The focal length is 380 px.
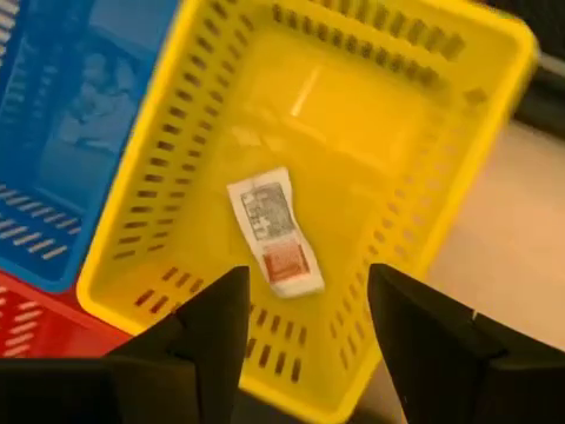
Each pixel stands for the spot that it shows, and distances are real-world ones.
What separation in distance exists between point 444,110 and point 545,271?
0.091 meters

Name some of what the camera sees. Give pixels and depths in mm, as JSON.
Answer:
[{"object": "yellow slotted plastic tray", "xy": [410, 130], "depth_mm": 176}]

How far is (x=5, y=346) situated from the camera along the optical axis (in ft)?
0.606

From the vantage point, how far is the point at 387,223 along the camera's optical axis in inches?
6.73

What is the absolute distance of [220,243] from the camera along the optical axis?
19.1 cm

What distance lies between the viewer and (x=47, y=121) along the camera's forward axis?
0.638 feet

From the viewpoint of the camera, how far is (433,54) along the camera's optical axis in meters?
0.147

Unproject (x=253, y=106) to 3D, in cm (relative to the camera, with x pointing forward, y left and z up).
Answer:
(18.3, 1.4, 5.1)

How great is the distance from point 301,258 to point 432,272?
0.064 m

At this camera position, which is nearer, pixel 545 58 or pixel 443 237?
pixel 443 237

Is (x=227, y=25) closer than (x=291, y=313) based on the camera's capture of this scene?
Yes

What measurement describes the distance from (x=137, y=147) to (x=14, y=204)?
93mm

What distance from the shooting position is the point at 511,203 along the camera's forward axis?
0.586ft

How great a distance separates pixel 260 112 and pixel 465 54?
89 mm

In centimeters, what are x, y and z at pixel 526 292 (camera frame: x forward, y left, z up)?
(18.1, -11.5, -3.8)

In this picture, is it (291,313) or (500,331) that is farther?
(291,313)

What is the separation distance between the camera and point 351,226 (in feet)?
0.601

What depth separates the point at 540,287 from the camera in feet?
0.592
